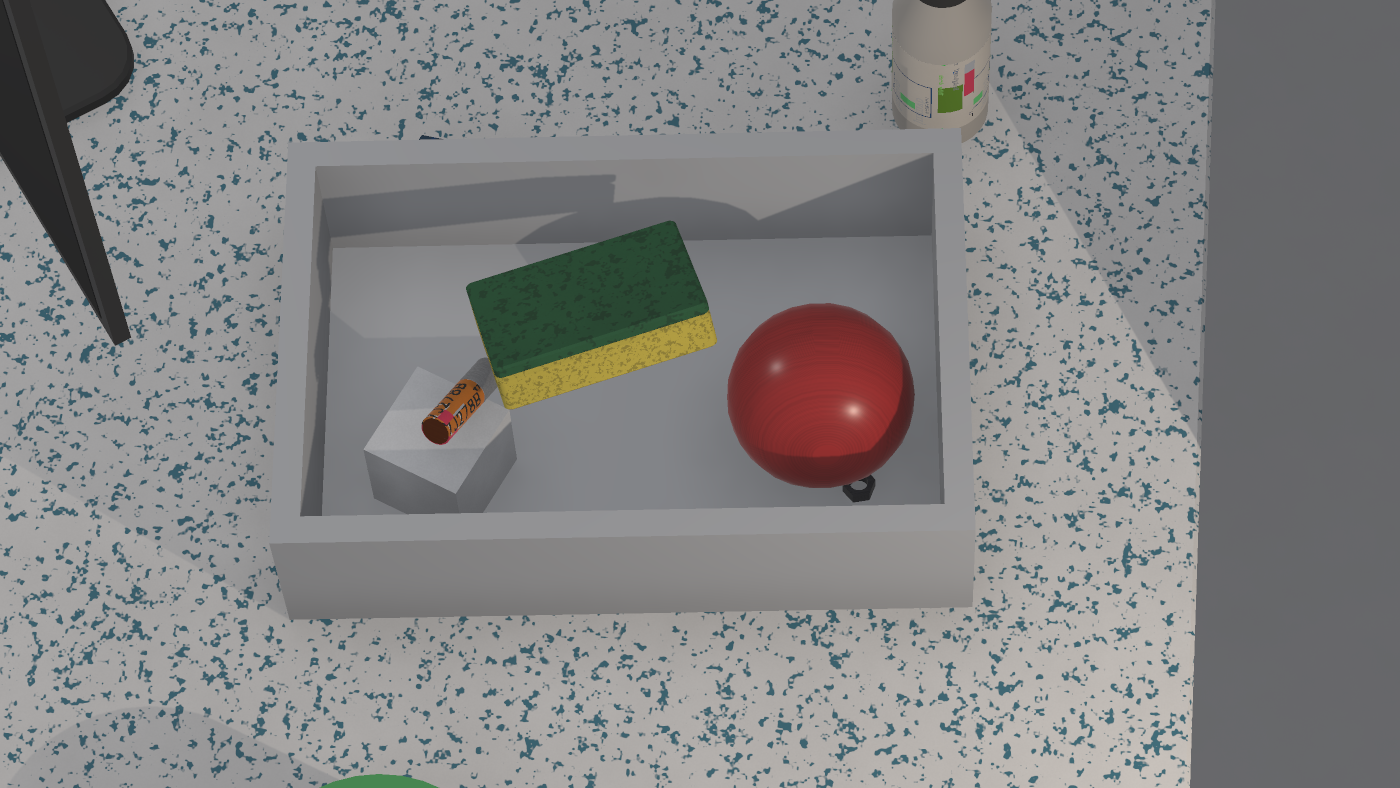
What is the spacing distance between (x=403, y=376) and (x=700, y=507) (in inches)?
5.94

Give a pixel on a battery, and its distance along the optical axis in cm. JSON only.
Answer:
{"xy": [460, 403], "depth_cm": 194.8}

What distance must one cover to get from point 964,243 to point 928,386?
0.080 m

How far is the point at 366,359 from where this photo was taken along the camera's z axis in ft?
6.677

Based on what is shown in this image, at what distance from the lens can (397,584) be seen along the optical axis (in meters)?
1.947

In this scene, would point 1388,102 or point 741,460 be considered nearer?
point 741,460

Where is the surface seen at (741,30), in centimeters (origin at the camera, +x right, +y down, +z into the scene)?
(2.0, -17.1, 211.6)

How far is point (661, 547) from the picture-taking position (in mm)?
1916

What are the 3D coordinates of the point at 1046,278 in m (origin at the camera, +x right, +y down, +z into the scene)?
(0.158, -0.053, 2.046)

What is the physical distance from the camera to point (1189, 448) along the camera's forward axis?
200.2cm

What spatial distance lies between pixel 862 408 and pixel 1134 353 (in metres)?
0.157

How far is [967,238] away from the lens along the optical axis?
205.8 cm

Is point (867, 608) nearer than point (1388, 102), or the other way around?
point (867, 608)

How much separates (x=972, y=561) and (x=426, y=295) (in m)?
0.294

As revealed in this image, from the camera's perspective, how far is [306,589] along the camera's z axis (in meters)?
1.951

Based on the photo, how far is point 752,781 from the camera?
76.09 inches

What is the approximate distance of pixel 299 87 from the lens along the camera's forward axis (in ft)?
6.922
